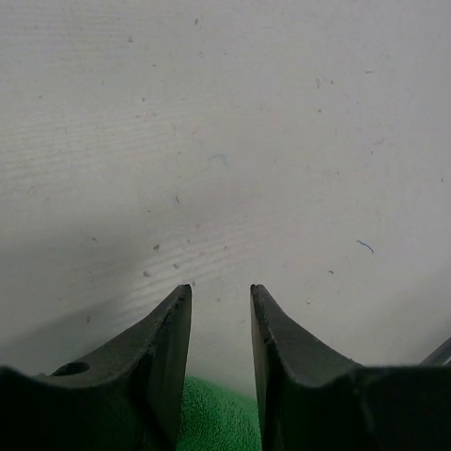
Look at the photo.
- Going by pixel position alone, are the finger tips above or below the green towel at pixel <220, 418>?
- In the photo, the finger tips are above the green towel at pixel <220, 418>.
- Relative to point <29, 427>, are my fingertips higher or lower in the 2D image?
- In the 2D image, the fingertips appear higher than point <29, 427>.
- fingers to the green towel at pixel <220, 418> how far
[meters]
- I'd put it at 0.109 m.
